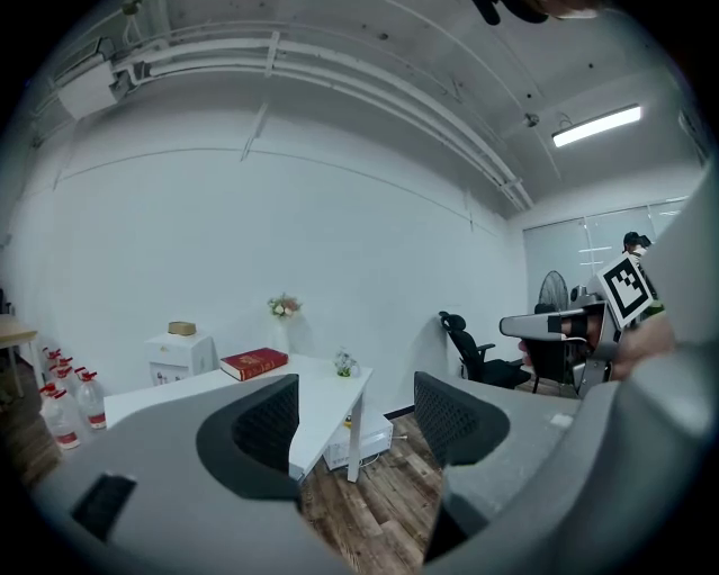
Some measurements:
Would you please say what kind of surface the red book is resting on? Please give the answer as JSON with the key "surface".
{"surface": "white table"}
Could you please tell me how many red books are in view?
There is one red book.
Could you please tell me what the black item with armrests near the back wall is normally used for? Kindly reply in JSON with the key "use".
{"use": "sitting on"}
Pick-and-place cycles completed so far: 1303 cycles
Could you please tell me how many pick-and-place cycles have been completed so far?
1303 cycles
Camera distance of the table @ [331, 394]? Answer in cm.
about 55.4 cm
